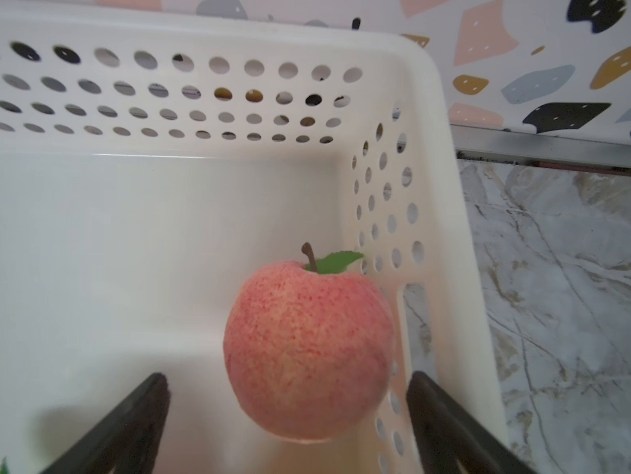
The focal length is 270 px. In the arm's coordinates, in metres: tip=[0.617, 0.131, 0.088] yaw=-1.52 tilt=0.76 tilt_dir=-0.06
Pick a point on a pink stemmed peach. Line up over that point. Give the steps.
Pink stemmed peach: pixel (308, 349)
Going straight down, the gripper lands at: (290, 387)
Gap right in the picture ≈ 0.005 m
Gap up in the picture ≈ 0.013 m
Picture right, in the arm's axes = (cos(yaw), sin(yaw)) = (cos(-1.52), sin(-1.52)) = (0.051, -0.999)
Picture up, in the arm's axes = (-sin(yaw), cos(yaw)) = (0.999, 0.051)
Move = gap right · picture right + gap up · picture up = 0.005 · (0.051, -0.999) + 0.013 · (0.999, 0.051) = (0.013, -0.004) m
New position = tip + move = (0.617, 0.131) + (0.013, -0.004) = (0.630, 0.127) m
Distance to move = √(0.013² + (-0.004)²) = 0.014 m
Lined up to begin with (within 0.02 m)? 0.014 < 0.02, so yes
